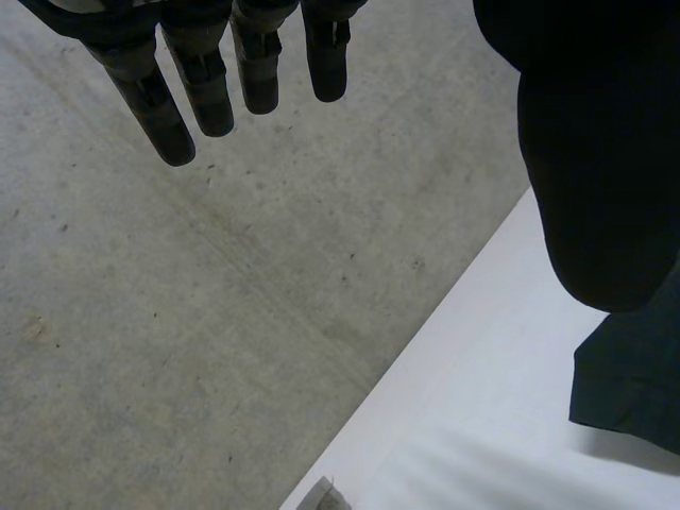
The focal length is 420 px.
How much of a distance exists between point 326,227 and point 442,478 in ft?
1.366

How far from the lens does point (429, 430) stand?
44.2cm

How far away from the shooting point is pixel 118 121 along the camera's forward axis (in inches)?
24.17

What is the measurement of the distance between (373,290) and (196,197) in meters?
0.316

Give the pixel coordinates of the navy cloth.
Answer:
[627, 371]

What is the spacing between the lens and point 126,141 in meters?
0.613

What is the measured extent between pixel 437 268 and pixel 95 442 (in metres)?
0.573

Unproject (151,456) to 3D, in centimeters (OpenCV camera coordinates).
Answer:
(-25.4, 26.5, 55.4)

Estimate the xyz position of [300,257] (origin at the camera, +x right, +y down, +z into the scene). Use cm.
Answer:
(-6.5, -0.2, 66.3)

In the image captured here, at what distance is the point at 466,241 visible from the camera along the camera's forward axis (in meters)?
0.763

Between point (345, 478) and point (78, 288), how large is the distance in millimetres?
432

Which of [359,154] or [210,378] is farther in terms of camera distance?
[359,154]

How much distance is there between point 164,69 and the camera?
0.645 metres

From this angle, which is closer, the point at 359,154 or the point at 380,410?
the point at 380,410

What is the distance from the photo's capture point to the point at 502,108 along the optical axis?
2.761 feet

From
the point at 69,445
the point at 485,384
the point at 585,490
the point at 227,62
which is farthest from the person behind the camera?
the point at 227,62

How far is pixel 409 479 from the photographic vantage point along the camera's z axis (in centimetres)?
40.4

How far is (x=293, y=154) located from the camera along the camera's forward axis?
2.261 feet
